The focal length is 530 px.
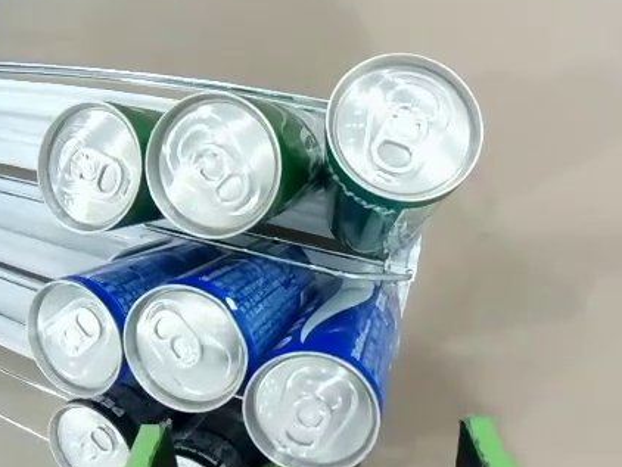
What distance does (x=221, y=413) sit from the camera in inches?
10.69

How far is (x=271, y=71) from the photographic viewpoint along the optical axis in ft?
1.039

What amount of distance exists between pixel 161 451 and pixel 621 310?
290 mm

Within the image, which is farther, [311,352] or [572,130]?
[572,130]

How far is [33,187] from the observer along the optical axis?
0.358 metres

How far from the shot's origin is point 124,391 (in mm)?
247

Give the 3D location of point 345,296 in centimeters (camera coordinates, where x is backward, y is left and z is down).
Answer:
(-27.1, -1.8, 3.2)

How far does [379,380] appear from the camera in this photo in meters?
0.198

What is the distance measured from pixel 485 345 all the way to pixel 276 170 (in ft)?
0.661

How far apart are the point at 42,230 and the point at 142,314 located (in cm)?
21.2

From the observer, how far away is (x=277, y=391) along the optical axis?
0.618 feet

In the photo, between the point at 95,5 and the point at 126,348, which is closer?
the point at 126,348

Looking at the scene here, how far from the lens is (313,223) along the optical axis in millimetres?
317

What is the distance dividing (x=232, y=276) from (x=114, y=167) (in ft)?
0.218

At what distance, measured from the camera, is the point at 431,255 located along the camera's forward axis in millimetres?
313

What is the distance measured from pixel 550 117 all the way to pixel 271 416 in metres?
0.232

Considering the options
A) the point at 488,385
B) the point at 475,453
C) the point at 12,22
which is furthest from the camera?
the point at 12,22

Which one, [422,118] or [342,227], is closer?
[422,118]

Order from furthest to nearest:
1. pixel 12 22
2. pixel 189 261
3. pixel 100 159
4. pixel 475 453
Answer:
pixel 12 22 > pixel 189 261 > pixel 100 159 > pixel 475 453

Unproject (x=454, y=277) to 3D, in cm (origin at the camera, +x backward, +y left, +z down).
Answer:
(-31.2, -8.7, 2.6)

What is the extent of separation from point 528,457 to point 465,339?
0.100 meters

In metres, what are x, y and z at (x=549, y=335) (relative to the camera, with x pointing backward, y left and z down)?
(-0.305, -0.149, 0.062)

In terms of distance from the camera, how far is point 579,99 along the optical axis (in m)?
0.284
